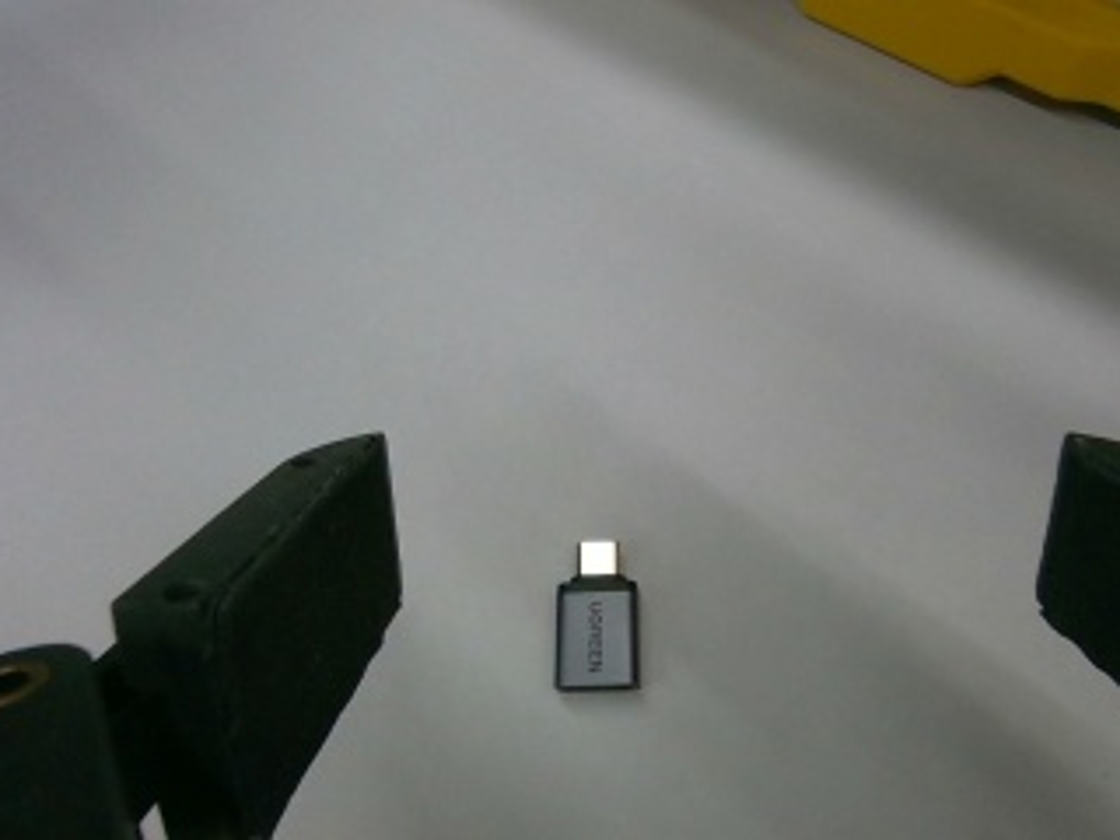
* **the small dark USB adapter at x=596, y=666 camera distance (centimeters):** 13
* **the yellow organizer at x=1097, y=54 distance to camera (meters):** 0.17
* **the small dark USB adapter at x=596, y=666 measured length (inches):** 1
